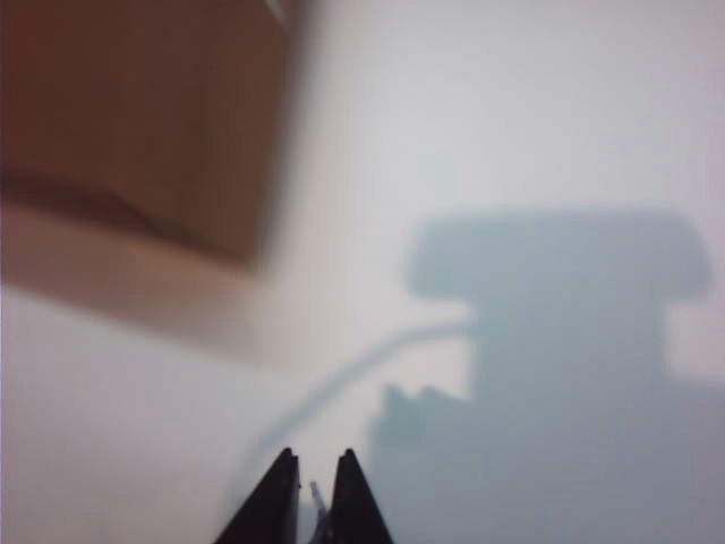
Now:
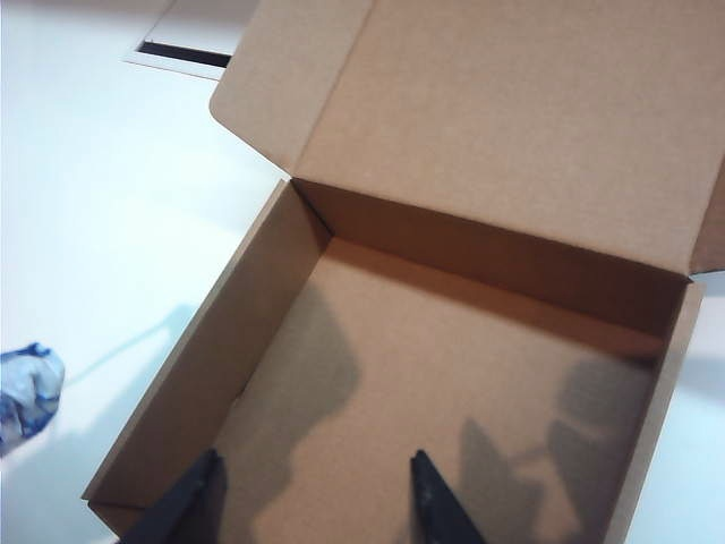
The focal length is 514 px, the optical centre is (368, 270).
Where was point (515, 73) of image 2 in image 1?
out of view
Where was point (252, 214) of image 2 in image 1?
out of view
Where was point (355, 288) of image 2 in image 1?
out of view
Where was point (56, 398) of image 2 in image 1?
out of view
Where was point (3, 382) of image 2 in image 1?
out of view
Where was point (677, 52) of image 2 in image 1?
out of view
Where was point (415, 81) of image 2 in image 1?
out of view
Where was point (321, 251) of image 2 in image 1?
out of view
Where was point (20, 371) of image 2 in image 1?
out of view
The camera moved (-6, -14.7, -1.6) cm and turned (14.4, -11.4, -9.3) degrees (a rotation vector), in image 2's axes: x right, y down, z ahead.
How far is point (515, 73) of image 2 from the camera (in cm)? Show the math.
Same point in image 1: out of view, so can't triangulate
Depth by eye: about 24.5 cm
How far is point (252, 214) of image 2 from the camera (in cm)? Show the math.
Same point in image 1: out of view, so can't triangulate
Depth by eye: about 37.0 cm
